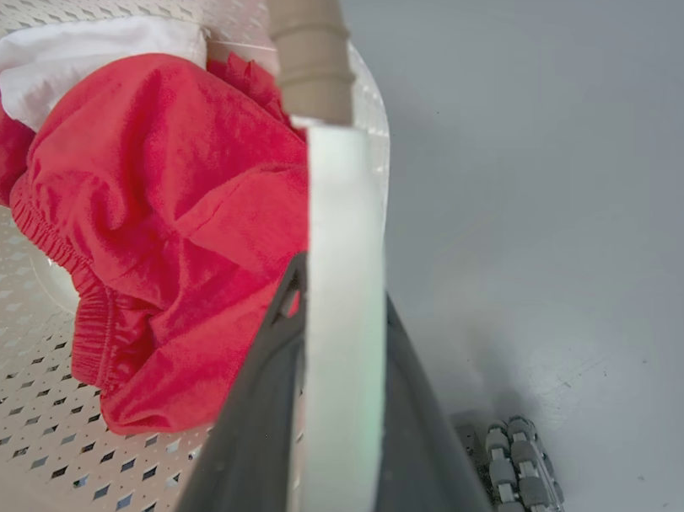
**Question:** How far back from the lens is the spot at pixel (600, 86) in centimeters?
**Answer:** 40.0 cm

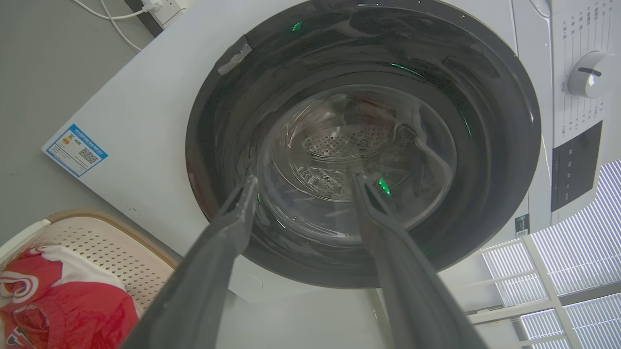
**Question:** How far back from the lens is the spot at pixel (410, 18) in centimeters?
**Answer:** 23.6 cm

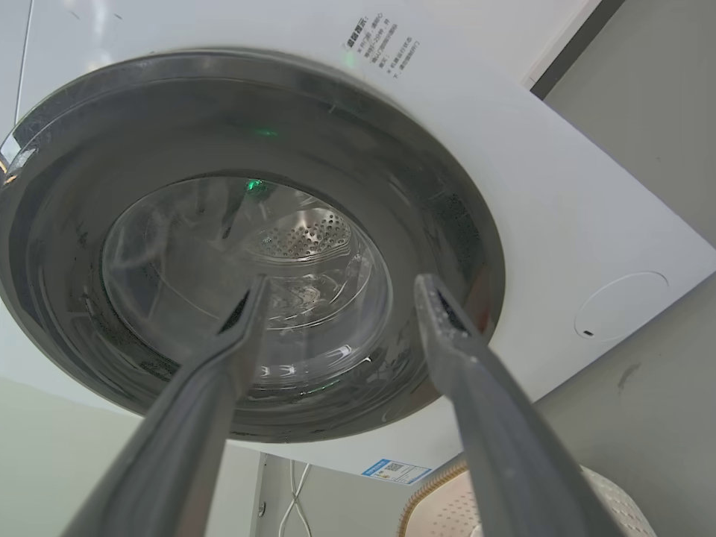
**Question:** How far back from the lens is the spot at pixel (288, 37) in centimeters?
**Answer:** 26.5 cm

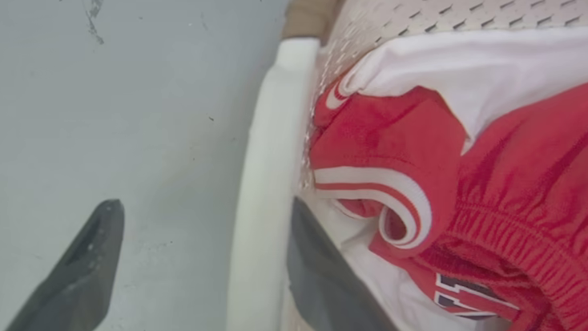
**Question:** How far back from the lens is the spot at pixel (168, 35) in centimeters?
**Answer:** 20.2 cm

